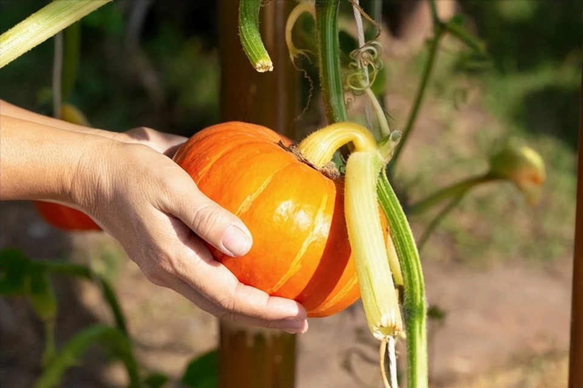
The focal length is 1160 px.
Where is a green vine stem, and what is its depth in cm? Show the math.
Pixel: (448, 193)
Edges: (407, 211), (490, 175)
Span in the image = √((490 - 407)² + (211 - 175)²) = 90 px
Actual span ≈ 9.2 cm
Depth = focal length × actual span / span in the image = 1160 × 9.2 / 90 = 118.6 cm
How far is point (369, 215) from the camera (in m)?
0.71
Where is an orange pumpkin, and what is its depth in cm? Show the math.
Pixel: (277, 215)
Edges: (210, 127), (347, 306)
Span in the image = √((347 - 210)² + (306 - 127)²) = 225 px
Actual span ≈ 14.7 cm
Depth = focal length × actual span / span in the image = 1160 × 14.7 / 225 = 75.8 cm
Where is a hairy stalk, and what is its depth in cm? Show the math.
Pixel: (370, 245)
Edges: (355, 152), (384, 339)
Span in the image = √((384 - 355)² + (339 - 152)²) = 189 px
Actual span ≈ 11.5 cm
Depth = focal length × actual span / span in the image = 1160 × 11.5 / 189 = 70.6 cm
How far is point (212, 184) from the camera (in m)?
0.76
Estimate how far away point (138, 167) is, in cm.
75.9
